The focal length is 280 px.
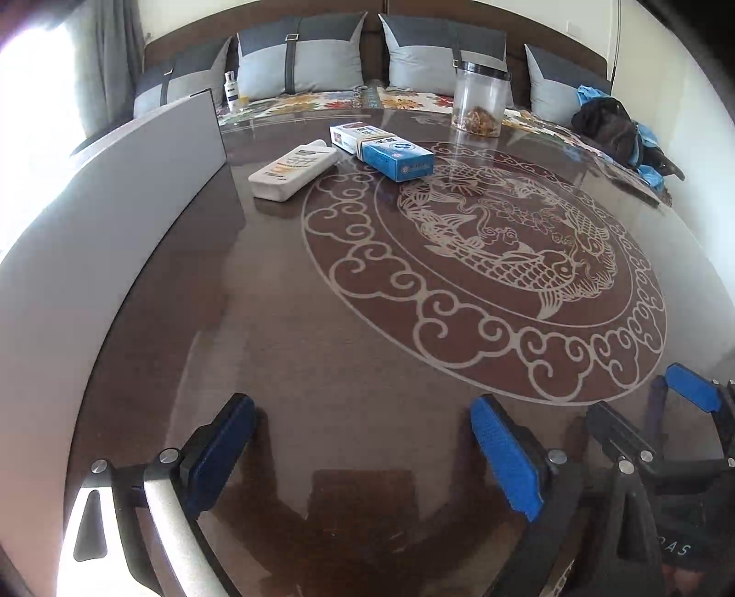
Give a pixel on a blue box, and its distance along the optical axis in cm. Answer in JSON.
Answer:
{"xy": [397, 158], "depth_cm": 20.2}

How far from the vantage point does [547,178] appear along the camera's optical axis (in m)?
0.26

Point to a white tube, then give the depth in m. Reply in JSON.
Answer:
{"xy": [294, 172], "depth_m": 0.211}

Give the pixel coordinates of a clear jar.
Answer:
[480, 98]

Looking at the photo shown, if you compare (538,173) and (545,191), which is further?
(538,173)

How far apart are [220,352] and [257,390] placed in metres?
0.03

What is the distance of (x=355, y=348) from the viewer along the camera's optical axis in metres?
0.14

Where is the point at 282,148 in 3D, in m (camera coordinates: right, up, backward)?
(-0.095, 0.209, -0.293)

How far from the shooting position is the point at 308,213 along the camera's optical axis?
20.2 cm

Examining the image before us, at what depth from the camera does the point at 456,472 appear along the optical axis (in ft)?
0.33

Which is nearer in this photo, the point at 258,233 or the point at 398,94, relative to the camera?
the point at 258,233

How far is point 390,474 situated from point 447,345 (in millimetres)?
68

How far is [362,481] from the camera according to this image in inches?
3.94

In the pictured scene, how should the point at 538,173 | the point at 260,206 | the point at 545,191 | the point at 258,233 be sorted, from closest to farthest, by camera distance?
the point at 258,233 < the point at 260,206 < the point at 545,191 < the point at 538,173

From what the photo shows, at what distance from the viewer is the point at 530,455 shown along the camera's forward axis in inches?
2.63

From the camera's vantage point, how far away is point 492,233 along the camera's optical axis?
189 mm

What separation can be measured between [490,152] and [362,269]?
28.3 centimetres

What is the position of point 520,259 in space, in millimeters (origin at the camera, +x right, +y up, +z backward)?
(113, 42, -173)

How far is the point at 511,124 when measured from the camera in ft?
2.17

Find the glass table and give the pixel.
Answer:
[285, 321]

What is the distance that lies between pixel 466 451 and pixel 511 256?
0.444ft
